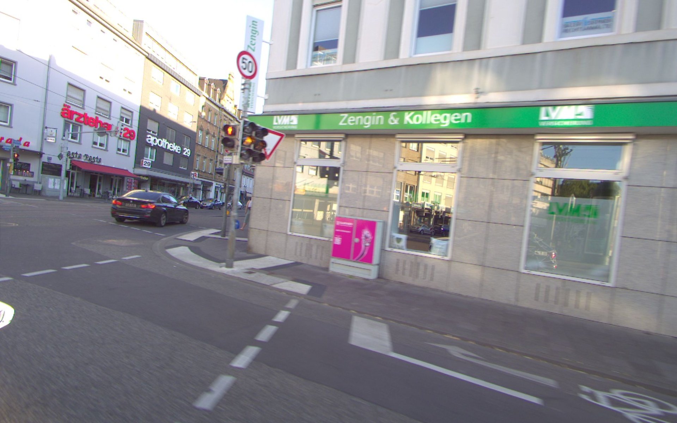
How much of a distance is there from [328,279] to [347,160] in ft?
9.40

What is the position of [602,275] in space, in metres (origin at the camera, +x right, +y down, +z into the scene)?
(4.71, 0.95, 6.25)

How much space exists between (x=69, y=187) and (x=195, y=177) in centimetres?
2004

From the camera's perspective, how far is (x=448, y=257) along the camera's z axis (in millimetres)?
7572

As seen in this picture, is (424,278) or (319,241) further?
(319,241)

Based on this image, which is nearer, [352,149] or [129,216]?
[352,149]

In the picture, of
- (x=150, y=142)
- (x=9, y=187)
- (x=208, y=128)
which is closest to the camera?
(x=9, y=187)

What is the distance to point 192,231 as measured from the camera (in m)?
15.0

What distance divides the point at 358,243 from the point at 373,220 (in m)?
0.62

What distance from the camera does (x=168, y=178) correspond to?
43.5 metres

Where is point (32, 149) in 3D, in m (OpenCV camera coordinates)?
(-24.20, -5.37, 27.38)

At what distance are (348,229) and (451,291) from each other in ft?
8.55

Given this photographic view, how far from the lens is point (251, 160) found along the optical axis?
7482 millimetres

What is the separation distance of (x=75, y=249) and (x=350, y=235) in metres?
6.12

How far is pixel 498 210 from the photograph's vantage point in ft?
23.0

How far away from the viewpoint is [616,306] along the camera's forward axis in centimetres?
608

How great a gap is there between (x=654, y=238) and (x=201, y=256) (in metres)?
9.30

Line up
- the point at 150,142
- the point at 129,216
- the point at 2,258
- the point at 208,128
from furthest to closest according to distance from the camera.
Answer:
the point at 208,128 > the point at 150,142 > the point at 129,216 > the point at 2,258

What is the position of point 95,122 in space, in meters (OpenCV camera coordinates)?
(-23.24, -9.02, 32.99)

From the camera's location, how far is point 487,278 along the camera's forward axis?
7.08m

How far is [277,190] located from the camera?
31.3 feet

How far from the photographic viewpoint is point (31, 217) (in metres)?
12.2

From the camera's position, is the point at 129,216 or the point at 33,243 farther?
the point at 129,216
